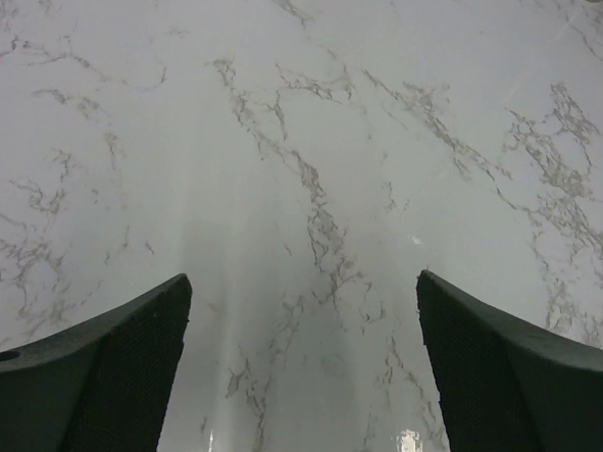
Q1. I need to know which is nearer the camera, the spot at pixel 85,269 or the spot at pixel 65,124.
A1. spot at pixel 85,269

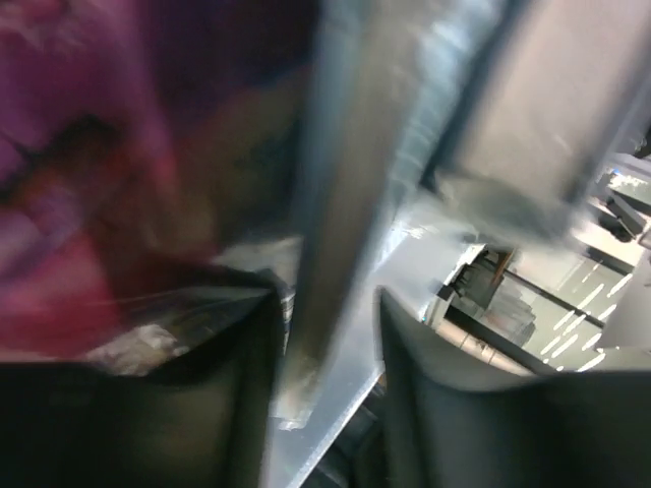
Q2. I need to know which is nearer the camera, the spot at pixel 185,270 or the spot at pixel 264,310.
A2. spot at pixel 185,270

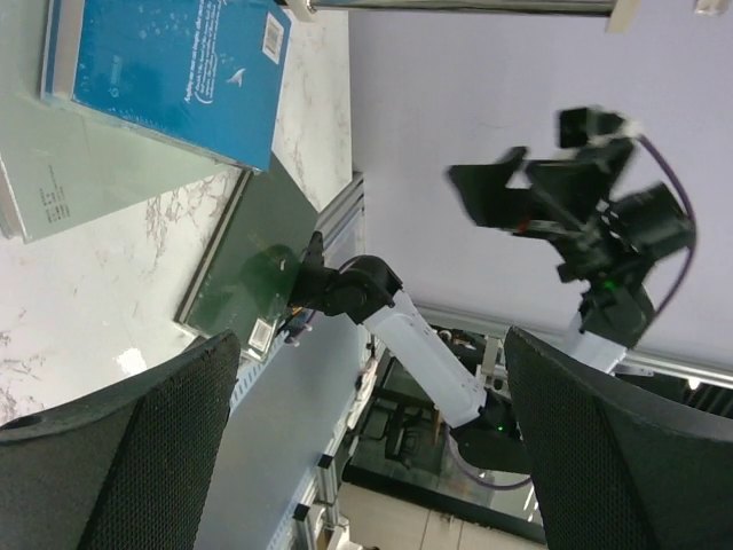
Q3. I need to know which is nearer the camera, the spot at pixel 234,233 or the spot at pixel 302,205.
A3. spot at pixel 234,233

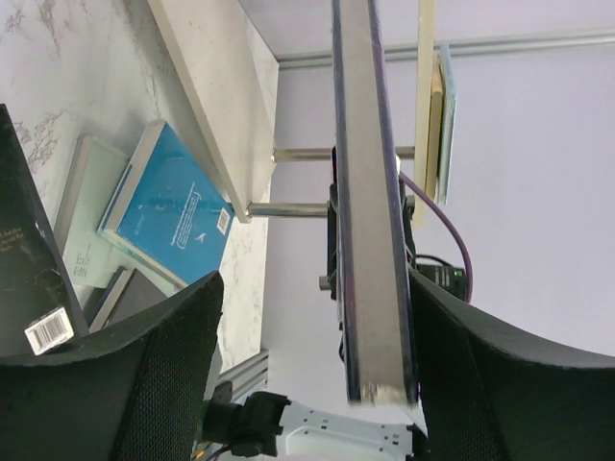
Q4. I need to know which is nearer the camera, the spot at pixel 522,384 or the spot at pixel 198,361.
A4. spot at pixel 522,384

